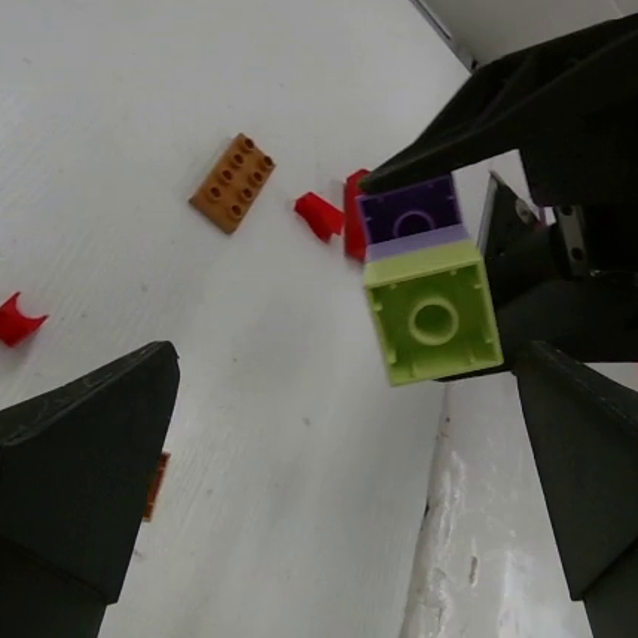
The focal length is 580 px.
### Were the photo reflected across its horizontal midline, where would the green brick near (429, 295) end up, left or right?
Right

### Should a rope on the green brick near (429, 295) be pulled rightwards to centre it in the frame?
No

